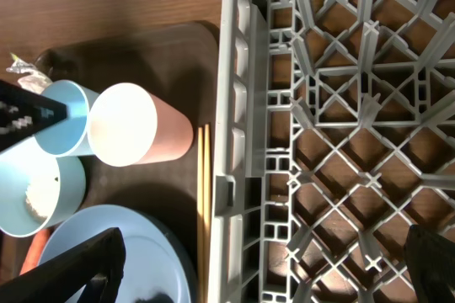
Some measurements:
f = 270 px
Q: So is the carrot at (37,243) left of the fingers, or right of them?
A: Left.
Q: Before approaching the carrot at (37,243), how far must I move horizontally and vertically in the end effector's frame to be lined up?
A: 30.0 cm to the left; 18.7 cm down.
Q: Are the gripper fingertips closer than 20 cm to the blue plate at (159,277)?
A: No.
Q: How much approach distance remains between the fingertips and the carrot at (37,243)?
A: About 19.7 cm.
